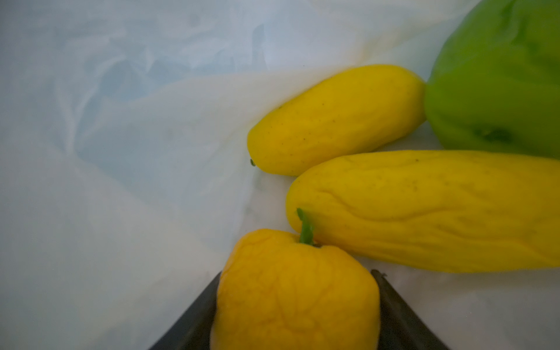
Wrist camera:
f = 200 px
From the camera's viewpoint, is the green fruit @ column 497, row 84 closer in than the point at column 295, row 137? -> Yes.
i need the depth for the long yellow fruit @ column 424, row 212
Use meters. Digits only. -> 0.069
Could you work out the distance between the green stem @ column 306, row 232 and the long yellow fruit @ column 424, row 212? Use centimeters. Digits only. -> 4.4
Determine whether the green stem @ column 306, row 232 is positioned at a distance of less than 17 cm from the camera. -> Yes.
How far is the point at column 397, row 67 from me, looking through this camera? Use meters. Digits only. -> 0.099
